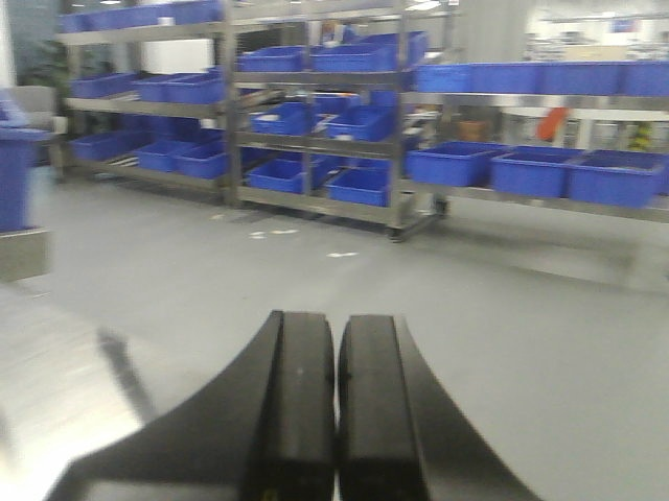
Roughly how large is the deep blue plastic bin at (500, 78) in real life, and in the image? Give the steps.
Physical size ≈ 33.2 cm
Edges: (471, 78), (540, 78)
Size in the image = 540 - 471 = 69 px
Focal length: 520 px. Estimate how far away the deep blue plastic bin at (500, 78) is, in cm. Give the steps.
Depth = focal length × physical size / size in the image = 520 × 33.2 / 69 = 250.2 cm
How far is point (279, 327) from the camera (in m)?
0.111
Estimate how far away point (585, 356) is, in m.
1.834
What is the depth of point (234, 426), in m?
0.076
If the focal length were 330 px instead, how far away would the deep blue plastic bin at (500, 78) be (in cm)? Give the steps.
Depth = focal length × physical size / size in the image = 330 × 33.2 / 69 = 158.8 cm
